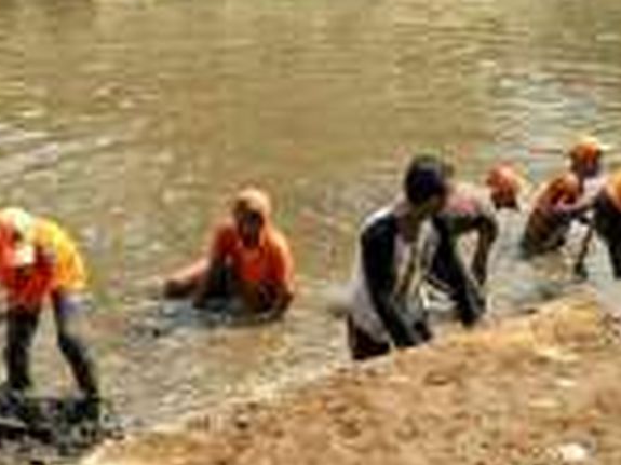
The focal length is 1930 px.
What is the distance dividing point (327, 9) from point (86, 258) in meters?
15.9

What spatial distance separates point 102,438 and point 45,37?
15086 mm

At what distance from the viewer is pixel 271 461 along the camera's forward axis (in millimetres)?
7837

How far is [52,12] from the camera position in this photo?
26.8 metres

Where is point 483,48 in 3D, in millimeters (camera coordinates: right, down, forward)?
(2323, -2484, 26032)

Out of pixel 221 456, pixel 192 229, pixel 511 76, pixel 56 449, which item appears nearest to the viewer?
pixel 221 456

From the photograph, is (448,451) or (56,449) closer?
(448,451)

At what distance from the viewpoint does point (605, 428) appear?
27.0ft

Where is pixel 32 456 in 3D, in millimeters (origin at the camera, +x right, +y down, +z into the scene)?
(-1414, 1145, 9836)

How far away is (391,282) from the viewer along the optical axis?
9363 mm

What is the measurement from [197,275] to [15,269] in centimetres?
286

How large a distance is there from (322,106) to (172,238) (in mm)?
6440

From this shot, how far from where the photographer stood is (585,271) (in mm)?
14042

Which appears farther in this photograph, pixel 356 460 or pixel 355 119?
pixel 355 119

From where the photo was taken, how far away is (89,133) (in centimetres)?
1861

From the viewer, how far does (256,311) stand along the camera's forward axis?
12.5m

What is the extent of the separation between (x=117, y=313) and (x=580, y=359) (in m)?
4.25

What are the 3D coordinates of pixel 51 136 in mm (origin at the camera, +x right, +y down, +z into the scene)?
(-2473, -916, 18350)

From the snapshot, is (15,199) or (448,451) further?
(15,199)

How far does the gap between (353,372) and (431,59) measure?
52.8 ft

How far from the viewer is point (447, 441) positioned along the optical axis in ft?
26.5

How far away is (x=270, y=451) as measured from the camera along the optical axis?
26.0ft

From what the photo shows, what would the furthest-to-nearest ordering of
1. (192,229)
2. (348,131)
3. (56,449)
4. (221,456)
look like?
(348,131) > (192,229) > (56,449) > (221,456)
